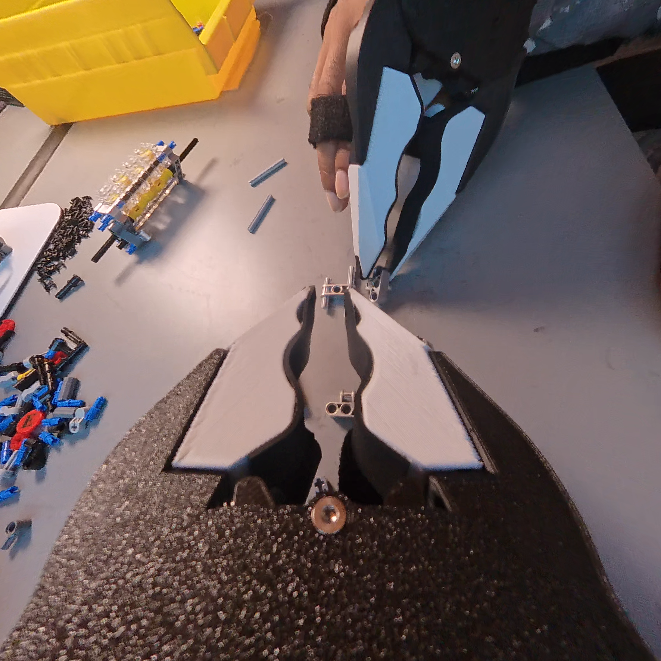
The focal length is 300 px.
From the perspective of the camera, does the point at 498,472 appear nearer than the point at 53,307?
Yes

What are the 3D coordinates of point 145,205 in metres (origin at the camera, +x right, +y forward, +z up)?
(-0.164, 0.268, 0.111)

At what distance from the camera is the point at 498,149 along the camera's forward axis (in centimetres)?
22.8

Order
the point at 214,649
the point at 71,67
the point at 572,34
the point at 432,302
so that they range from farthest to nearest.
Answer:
the point at 71,67 > the point at 572,34 > the point at 432,302 > the point at 214,649

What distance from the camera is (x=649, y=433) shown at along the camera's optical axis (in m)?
0.137

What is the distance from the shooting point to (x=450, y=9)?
0.127m

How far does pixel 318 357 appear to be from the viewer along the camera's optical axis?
0.190 meters

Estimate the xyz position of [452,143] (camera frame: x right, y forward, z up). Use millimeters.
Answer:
(65, 158, 100)

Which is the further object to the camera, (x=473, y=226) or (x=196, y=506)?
(x=473, y=226)

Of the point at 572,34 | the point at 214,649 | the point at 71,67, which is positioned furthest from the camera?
the point at 71,67

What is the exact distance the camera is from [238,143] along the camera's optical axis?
30.5 centimetres

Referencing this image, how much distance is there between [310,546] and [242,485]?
1.9cm

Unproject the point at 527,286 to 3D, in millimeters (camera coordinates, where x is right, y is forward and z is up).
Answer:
(119, 179, 26)

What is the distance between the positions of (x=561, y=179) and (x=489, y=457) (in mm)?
230

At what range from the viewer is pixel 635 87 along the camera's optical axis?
0.257 m

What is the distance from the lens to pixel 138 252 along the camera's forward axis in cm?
26.6

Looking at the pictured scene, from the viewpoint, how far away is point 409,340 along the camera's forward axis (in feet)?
0.332

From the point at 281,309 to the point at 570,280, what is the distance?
6.75 inches

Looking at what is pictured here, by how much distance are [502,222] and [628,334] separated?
9.6cm

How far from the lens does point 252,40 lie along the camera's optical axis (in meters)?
0.387

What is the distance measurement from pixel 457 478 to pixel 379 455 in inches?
0.67

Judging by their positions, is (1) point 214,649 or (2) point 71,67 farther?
(2) point 71,67

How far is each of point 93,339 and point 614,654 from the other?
11.68 inches
